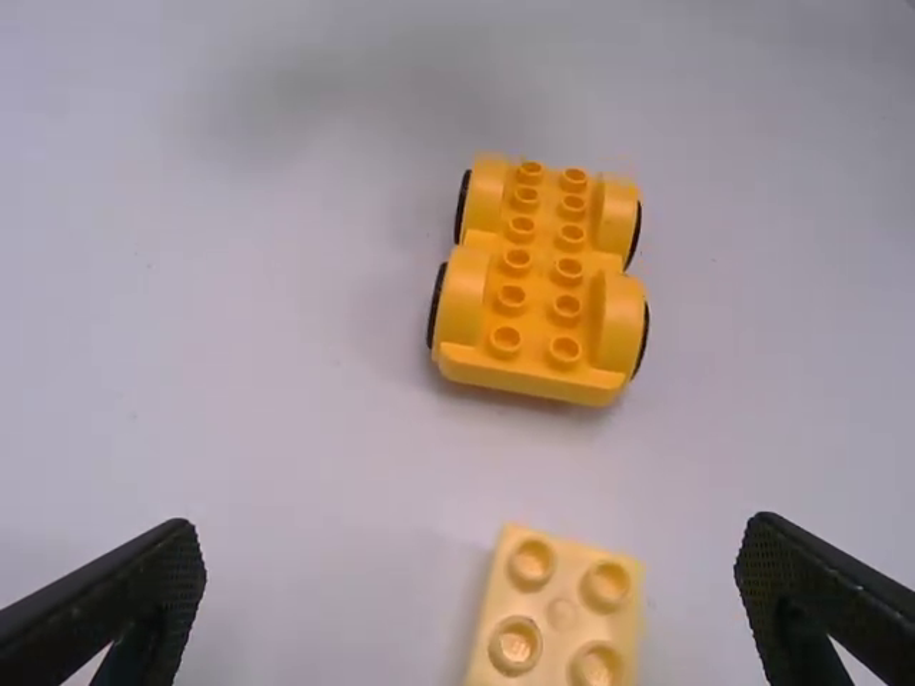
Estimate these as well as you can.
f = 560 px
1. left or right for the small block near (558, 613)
Right
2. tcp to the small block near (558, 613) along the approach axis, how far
8 mm
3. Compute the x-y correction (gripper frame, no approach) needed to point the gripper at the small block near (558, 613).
18 mm right, 26 mm down
